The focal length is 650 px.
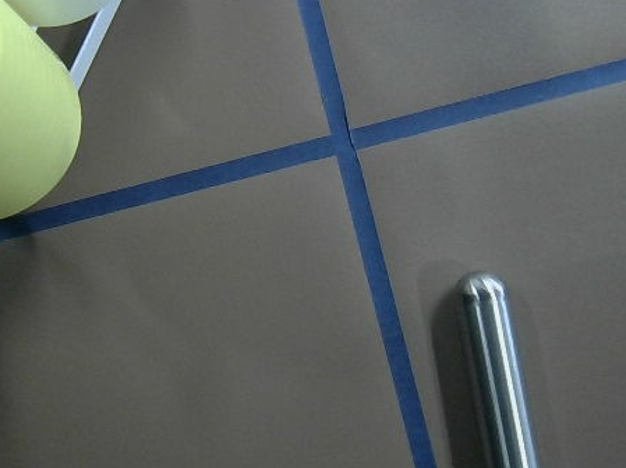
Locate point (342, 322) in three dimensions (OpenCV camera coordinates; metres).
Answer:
(0.014, 0.041, 0.305)

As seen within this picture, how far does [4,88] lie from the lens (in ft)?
0.533

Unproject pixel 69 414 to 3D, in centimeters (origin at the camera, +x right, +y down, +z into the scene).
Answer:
(-11.6, 8.6, 30.7)

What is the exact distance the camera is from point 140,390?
0.307 metres

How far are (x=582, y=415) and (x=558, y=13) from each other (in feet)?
0.613

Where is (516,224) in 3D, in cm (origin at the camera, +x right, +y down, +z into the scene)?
(9.4, -0.4, 30.3)

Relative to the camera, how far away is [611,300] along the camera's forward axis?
0.304 meters

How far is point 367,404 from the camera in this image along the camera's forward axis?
30.6 cm

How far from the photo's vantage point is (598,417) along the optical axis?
1.003ft

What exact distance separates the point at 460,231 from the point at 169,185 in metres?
0.138

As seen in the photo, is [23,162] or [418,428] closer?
[23,162]

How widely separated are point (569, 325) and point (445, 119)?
0.112 meters

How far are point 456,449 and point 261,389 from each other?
9.5 centimetres

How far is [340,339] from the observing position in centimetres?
30.6

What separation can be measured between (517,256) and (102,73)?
0.698ft

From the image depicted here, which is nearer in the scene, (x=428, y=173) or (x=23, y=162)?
(x=23, y=162)

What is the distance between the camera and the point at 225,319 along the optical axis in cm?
30.6

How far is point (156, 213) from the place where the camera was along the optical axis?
30.4cm

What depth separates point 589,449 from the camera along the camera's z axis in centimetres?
30.6

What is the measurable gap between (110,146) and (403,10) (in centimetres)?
15.1
